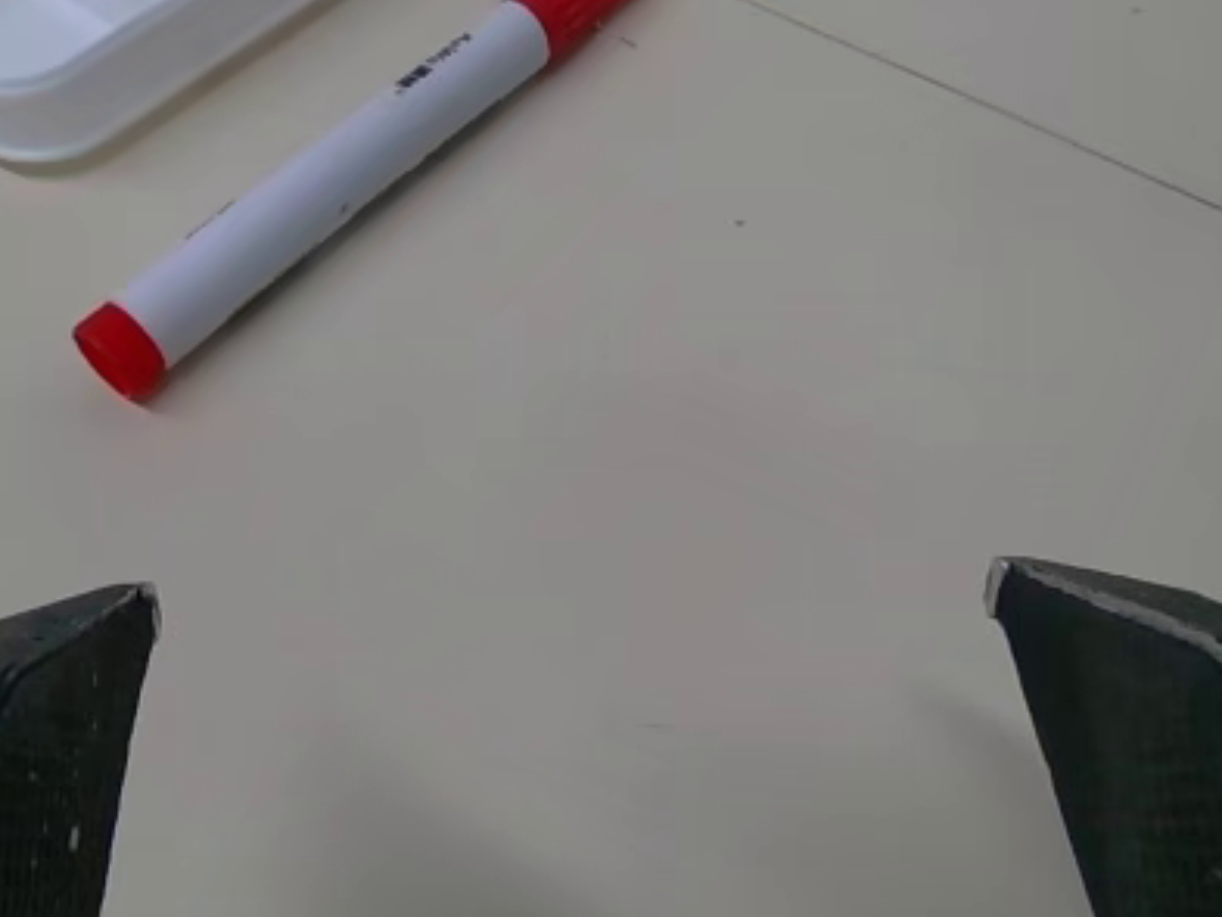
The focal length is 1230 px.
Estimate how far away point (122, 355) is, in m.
0.18
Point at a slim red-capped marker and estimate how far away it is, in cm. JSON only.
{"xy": [135, 340], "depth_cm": 18.6}
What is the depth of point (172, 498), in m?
0.18
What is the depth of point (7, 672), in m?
0.07
